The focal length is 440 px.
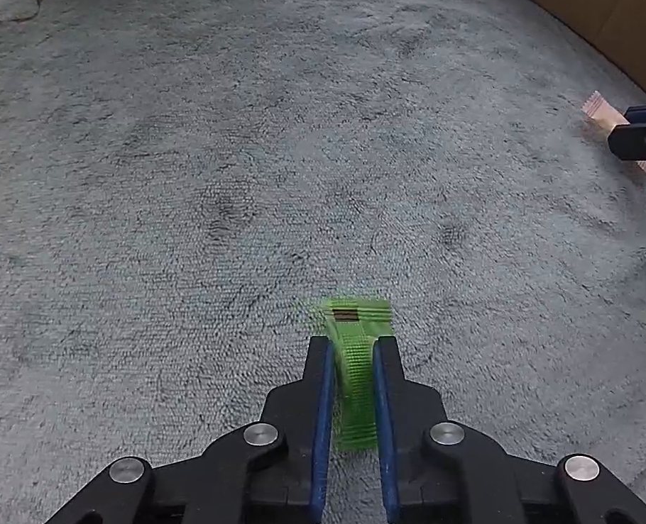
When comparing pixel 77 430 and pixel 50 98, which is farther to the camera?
pixel 50 98

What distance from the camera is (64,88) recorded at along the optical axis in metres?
0.169

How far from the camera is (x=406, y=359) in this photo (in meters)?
0.137

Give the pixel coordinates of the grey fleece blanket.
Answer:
[149,192]

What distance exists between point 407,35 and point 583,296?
0.157 meters

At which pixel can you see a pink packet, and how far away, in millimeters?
[598, 106], 186 millimeters

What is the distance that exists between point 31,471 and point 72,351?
0.146 ft

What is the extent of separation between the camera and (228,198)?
15.4cm

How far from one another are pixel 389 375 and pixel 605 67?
0.870ft

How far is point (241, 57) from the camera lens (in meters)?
0.186

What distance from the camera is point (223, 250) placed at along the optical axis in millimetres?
146

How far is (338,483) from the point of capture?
11.9 centimetres

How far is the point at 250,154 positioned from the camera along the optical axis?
0.536ft

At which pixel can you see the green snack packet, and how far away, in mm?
(353, 375), 124 mm

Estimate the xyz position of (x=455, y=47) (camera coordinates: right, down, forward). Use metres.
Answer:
(0.070, -0.115, 0.207)

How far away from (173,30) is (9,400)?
183 mm

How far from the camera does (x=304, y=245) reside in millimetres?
150

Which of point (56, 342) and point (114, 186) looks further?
point (114, 186)

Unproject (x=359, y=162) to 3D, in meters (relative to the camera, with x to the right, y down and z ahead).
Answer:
(0.014, -0.039, 0.167)

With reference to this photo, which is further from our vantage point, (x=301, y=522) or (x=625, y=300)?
(x=625, y=300)
